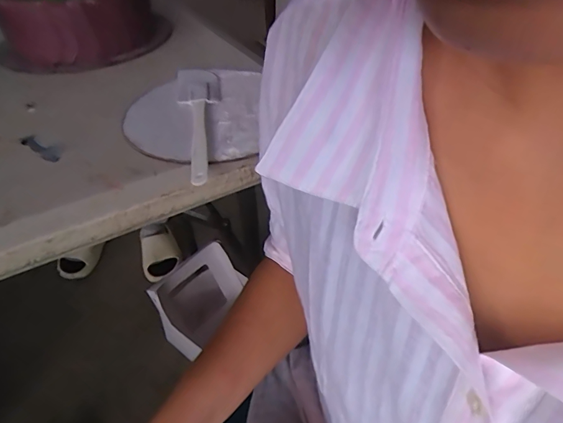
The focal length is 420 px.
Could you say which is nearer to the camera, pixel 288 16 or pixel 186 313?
pixel 288 16

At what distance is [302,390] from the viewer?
39.9cm

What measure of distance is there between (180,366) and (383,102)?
1092 millimetres

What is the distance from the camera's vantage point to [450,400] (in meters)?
0.191

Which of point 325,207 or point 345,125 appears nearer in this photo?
point 345,125

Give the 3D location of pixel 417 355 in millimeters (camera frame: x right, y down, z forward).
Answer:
(65, 69, 200)

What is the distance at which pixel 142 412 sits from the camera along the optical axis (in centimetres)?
103.7

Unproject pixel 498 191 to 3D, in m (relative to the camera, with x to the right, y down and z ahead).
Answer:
(0.085, -0.008, 0.163)

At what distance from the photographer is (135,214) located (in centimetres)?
34.6

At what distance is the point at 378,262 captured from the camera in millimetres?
182

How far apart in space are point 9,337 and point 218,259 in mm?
526

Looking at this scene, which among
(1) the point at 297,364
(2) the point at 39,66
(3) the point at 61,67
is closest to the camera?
(1) the point at 297,364

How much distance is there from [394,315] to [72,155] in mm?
337

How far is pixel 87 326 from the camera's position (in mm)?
1167

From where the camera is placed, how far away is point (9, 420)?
3.044 ft

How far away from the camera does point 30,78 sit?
1.846 feet

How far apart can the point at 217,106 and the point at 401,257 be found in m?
0.331

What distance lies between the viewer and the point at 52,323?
42.06 inches

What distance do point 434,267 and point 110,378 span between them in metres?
1.059

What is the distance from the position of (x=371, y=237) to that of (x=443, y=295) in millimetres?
38

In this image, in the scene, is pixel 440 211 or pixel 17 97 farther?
pixel 17 97

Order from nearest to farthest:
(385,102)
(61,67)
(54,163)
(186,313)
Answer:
(385,102)
(54,163)
(61,67)
(186,313)

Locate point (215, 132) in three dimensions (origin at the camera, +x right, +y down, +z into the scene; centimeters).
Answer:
(-6.4, -7.6, 40.4)
